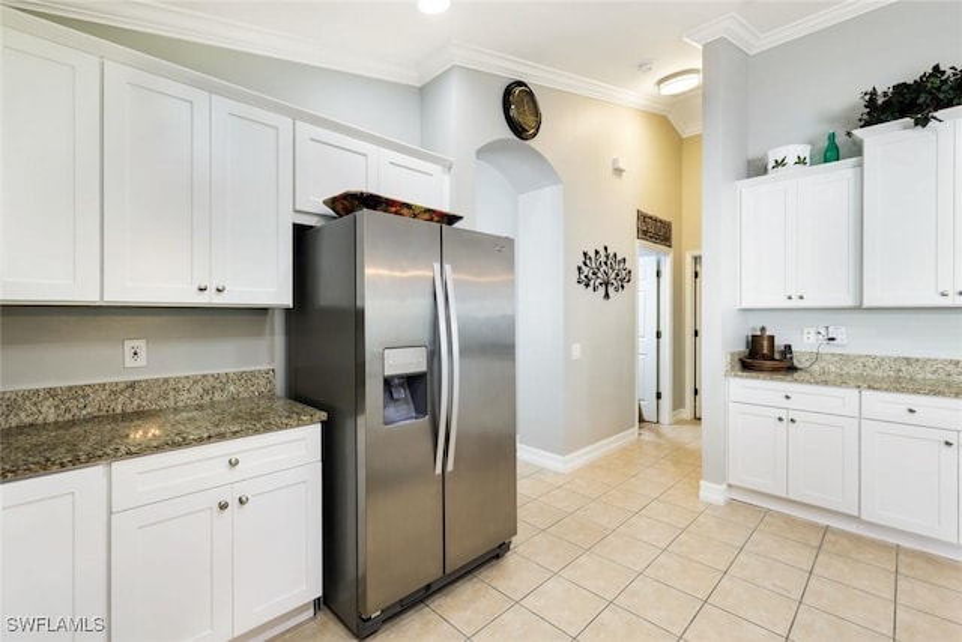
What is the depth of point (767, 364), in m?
2.988
